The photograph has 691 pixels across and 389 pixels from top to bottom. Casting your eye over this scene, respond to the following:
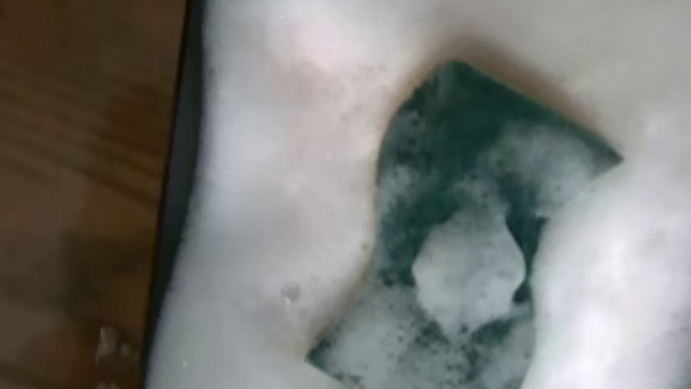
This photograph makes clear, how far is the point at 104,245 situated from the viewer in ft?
0.952

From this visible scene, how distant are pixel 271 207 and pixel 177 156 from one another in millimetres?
33

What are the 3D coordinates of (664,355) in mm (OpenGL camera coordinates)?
(107, -55, -237)

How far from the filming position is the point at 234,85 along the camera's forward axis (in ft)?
0.795

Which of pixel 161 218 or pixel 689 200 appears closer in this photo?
pixel 689 200

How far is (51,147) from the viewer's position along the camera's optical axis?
28.6 cm

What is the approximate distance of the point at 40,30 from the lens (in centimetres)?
28.0

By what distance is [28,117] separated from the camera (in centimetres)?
28.5

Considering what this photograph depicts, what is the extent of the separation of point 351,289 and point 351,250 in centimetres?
1.3

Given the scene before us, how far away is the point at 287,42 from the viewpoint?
0.238 m

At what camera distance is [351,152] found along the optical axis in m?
0.242

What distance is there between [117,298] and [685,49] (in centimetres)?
21.9

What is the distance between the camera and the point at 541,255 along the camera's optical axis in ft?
0.797

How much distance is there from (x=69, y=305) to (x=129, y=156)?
6.0 centimetres

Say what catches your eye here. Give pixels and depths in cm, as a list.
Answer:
- sponge (467,250): 24.3 cm

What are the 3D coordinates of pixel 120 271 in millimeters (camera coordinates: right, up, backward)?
(-80, -28, -291)
